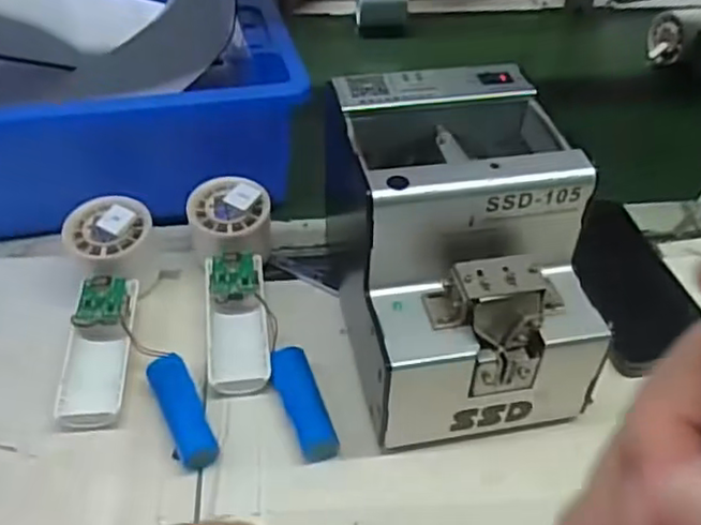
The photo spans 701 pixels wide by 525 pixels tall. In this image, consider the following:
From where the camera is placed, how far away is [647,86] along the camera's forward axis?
0.853 meters

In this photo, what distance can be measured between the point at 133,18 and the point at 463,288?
0.550 metres

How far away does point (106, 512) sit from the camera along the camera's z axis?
1.240 feet

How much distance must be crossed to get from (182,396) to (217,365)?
0.109 ft

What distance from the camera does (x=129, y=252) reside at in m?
0.468

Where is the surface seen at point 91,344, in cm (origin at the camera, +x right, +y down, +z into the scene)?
(-16.1, 5.1, 43.7)

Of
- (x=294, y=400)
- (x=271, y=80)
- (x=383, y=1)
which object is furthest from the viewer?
(x=383, y=1)

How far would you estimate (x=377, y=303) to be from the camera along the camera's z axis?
383 mm

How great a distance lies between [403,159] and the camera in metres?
0.447

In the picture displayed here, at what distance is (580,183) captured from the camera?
0.370 meters

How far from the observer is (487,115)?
1.425 feet

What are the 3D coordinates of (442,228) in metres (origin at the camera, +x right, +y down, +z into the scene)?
(0.050, -0.019, 0.387)

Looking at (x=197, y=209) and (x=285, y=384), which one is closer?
(x=285, y=384)

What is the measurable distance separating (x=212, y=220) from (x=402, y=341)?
18.1 centimetres

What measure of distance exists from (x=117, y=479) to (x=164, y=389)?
0.182 feet

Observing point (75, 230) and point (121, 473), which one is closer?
point (121, 473)

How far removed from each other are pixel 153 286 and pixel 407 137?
0.209 metres

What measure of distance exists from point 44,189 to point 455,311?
438 mm

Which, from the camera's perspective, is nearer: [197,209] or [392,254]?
[392,254]

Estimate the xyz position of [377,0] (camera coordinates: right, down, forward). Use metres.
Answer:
(0.032, -0.308, 0.826)

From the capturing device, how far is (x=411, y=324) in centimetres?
37.6

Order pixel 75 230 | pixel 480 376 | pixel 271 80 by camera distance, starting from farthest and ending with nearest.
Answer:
pixel 271 80, pixel 75 230, pixel 480 376

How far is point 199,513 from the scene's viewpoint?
0.379 metres
